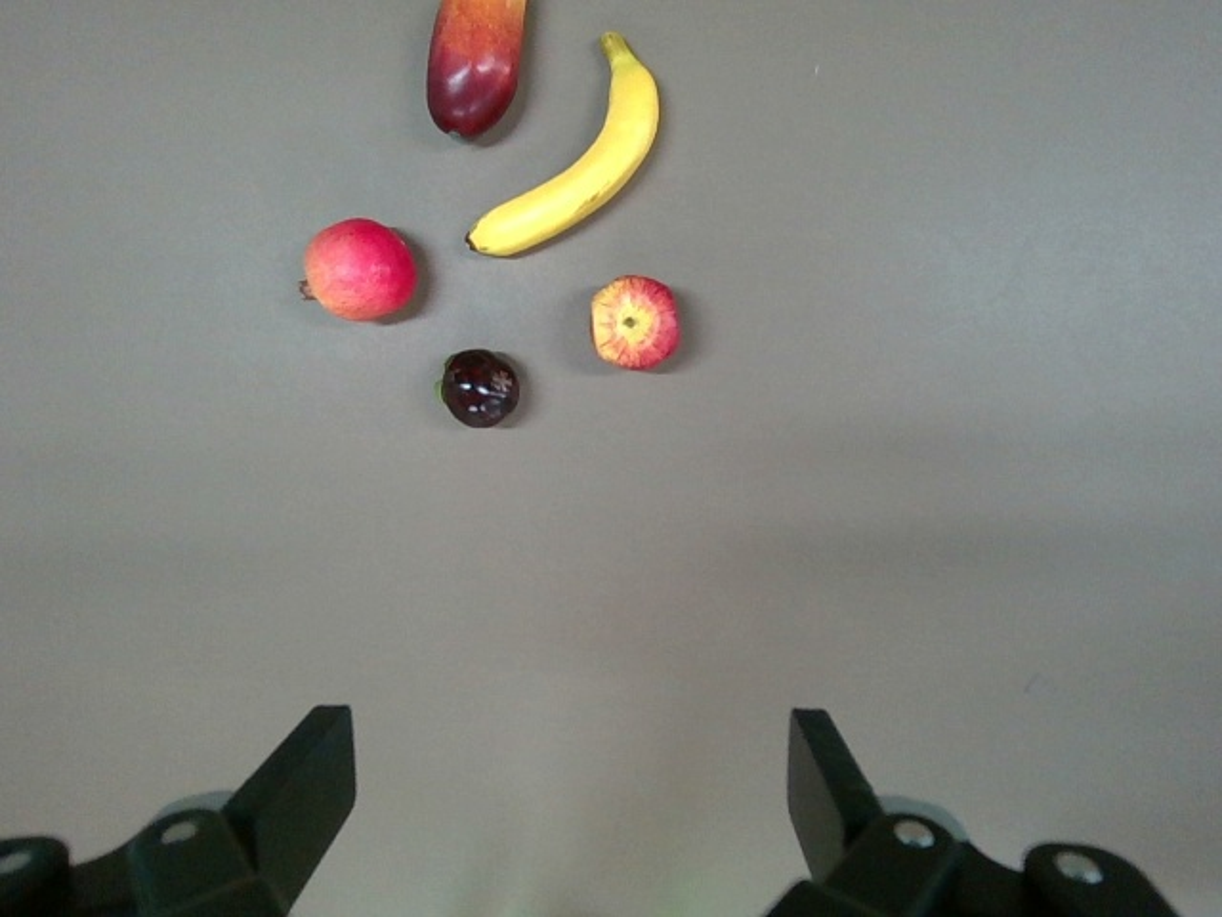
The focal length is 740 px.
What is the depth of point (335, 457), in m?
0.63
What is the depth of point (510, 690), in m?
0.65
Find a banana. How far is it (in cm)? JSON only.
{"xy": [566, 199], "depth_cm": 54.5}
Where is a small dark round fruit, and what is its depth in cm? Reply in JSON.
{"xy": [478, 386], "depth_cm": 55.8}
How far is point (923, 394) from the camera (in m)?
0.59
